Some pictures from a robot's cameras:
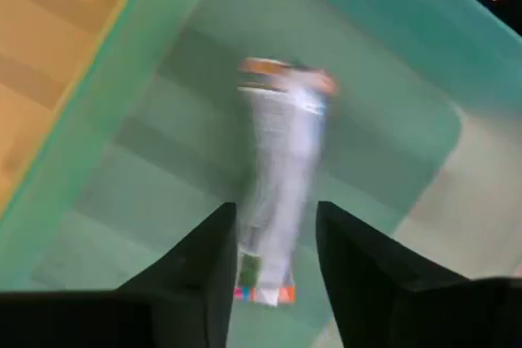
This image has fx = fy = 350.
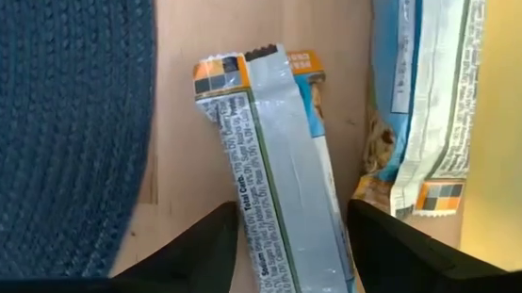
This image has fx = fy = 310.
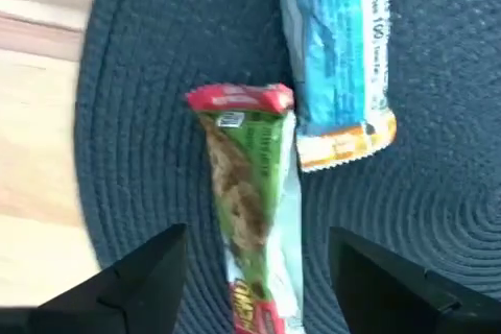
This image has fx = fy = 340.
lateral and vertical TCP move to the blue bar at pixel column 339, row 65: 1 inch to the right; 2 inches up.
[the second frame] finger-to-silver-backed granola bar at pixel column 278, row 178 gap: 1 inch.
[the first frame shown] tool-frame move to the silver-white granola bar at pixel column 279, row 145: 0 inches to the right; 0 inches up; 2 inches forward.
